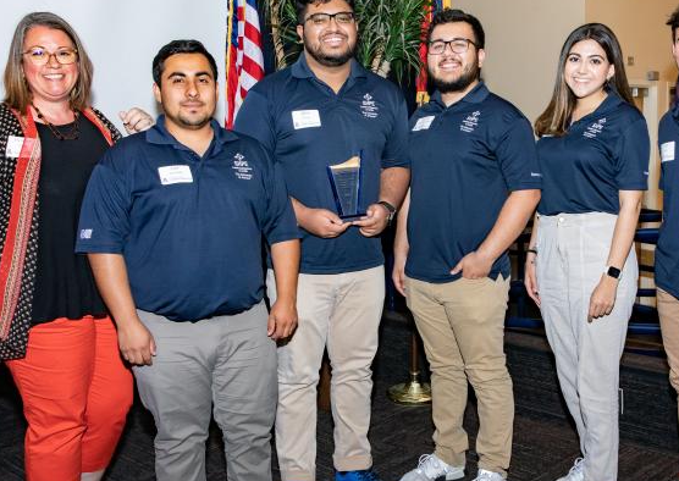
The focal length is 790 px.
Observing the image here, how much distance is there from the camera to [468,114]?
2688mm

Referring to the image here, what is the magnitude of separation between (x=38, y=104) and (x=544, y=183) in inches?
62.7

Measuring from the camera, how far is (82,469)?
261 cm

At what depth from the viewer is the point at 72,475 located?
2.42m

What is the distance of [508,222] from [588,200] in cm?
27

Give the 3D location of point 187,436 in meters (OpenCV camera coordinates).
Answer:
(-0.44, 0.57, 2.33)

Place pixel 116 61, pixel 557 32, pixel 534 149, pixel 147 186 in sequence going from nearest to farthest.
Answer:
pixel 147 186 < pixel 534 149 < pixel 116 61 < pixel 557 32

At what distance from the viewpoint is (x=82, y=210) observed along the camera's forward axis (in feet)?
7.31

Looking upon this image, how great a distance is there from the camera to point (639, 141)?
2446 millimetres

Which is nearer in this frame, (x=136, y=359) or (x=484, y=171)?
(x=136, y=359)

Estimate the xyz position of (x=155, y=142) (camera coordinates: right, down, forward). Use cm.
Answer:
(-51, -27, 225)

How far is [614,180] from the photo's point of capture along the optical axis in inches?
98.1

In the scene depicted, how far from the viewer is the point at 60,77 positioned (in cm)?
232

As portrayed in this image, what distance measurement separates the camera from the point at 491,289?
2.72 metres

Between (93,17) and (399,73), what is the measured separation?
5.33 feet

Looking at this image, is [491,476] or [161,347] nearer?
[161,347]

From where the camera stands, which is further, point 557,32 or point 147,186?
point 557,32

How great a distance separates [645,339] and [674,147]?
3.64m

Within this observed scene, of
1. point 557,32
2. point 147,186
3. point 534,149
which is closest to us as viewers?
point 147,186

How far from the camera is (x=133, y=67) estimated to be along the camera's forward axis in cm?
381

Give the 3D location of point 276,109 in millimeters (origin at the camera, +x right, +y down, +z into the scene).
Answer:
(-208, -436, 2663)

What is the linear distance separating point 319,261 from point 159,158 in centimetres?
69

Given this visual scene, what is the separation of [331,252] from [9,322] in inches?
39.5
